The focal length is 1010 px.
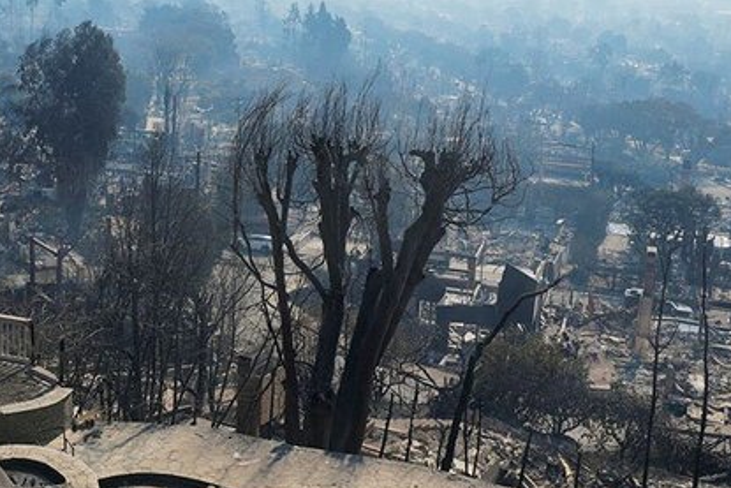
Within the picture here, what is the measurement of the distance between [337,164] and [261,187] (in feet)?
4.77

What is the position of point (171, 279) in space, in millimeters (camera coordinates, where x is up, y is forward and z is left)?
(-933, 26634, 5151)

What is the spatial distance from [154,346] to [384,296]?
9.00 meters

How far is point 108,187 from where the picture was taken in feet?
168

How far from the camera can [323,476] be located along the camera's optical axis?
11341 millimetres

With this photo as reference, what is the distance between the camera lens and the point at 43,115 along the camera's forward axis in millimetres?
42310

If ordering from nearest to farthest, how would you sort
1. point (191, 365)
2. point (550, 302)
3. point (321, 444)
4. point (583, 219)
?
point (321, 444)
point (191, 365)
point (550, 302)
point (583, 219)

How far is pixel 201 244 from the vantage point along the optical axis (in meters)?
34.0

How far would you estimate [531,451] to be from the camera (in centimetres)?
2563

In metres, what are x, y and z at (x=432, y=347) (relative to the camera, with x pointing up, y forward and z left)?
(-3.46, 35.26, -2.17)

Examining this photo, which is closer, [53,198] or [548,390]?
[548,390]

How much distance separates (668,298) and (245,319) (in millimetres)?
19783

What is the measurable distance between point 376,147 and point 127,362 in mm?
12670

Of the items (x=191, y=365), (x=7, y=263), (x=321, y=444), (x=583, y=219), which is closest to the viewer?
(x=321, y=444)

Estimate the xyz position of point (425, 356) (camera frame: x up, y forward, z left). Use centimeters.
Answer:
(-366, 3442, -188)

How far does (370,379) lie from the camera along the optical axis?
16.3 meters

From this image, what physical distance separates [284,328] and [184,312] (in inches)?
494

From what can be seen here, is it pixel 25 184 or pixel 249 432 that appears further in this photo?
pixel 25 184

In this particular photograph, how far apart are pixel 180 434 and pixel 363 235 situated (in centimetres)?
4020

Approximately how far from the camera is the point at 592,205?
62.5 m

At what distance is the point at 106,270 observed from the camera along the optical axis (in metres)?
27.7

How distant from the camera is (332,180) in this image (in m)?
16.8

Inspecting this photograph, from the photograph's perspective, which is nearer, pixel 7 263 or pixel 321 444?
pixel 321 444
